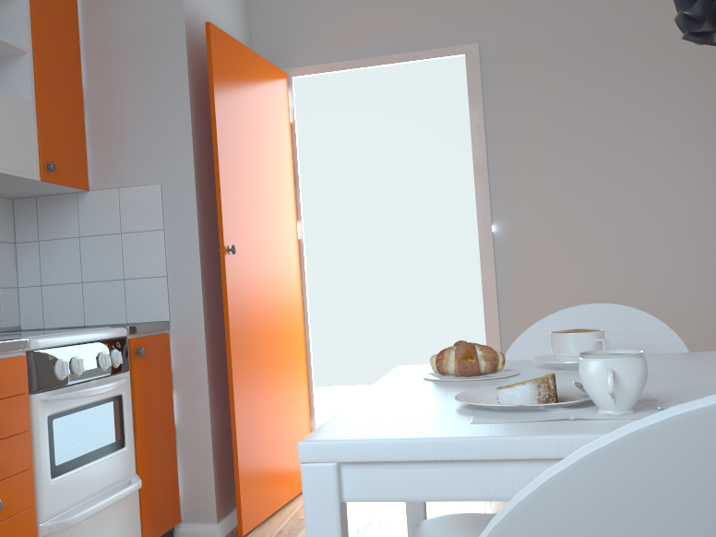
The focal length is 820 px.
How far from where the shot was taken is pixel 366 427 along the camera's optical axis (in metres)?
0.97

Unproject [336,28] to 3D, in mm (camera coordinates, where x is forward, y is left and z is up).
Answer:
(4051, 109, 1188)

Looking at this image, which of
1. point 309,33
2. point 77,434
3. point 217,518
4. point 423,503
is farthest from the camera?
point 309,33

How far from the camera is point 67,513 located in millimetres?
2381

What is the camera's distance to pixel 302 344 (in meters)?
3.96

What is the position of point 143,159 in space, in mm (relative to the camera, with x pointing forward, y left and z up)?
(3248, 863, 440)

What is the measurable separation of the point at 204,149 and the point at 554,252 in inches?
66.1

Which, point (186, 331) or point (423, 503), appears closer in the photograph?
point (423, 503)

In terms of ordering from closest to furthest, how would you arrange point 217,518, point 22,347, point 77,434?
point 22,347 → point 77,434 → point 217,518

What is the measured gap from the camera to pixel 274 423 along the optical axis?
353 cm

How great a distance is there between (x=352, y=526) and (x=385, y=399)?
7.22 ft

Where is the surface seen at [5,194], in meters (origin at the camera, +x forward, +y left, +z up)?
(3.20, 1.41, 0.30)

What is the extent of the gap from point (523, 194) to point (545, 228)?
19cm

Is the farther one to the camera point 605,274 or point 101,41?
point 605,274

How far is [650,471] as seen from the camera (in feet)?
1.56

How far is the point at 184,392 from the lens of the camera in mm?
3202

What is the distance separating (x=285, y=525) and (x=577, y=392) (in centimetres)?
243

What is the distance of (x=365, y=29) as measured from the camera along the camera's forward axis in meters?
4.02

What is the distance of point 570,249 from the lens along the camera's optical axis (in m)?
3.84

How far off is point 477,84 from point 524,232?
2.41ft

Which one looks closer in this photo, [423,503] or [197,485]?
[423,503]

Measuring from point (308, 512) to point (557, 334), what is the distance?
27.8 inches

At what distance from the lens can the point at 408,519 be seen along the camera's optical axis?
168cm
